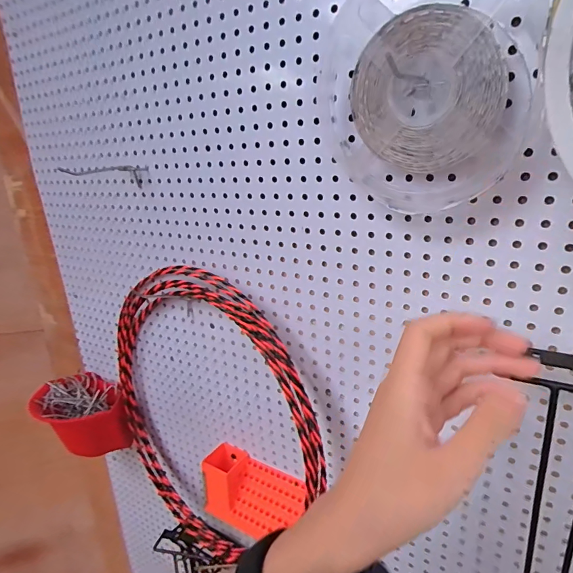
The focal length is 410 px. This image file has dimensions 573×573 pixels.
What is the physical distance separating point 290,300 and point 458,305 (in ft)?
0.546

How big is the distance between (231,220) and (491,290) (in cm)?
26.0

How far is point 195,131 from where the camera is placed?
428 millimetres

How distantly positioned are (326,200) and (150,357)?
36.9cm

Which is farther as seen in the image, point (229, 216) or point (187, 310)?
point (187, 310)

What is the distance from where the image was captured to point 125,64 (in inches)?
17.80

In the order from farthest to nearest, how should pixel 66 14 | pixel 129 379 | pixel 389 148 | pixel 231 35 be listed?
1. pixel 129 379
2. pixel 66 14
3. pixel 231 35
4. pixel 389 148

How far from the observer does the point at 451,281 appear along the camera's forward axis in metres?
0.339

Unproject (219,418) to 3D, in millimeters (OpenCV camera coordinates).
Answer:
(-89, 176, 554)

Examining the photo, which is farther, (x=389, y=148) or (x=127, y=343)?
(x=127, y=343)

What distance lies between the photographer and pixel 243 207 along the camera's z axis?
427mm

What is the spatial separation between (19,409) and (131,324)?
0.424 m

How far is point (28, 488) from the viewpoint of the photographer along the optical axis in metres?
0.896

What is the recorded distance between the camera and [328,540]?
20.7cm

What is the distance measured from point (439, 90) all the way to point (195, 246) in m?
0.307

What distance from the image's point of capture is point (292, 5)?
34.1cm

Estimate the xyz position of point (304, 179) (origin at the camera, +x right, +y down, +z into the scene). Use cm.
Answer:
(1.6, -9.8, 37.7)

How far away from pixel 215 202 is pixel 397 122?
21.9cm

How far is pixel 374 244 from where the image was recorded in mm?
364

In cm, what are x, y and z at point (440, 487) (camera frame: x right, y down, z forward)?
(7.0, 9.2, 18.8)

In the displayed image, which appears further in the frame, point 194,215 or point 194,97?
point 194,215

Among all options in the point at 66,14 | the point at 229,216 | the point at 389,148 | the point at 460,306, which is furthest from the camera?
the point at 66,14

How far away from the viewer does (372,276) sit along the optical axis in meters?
0.376
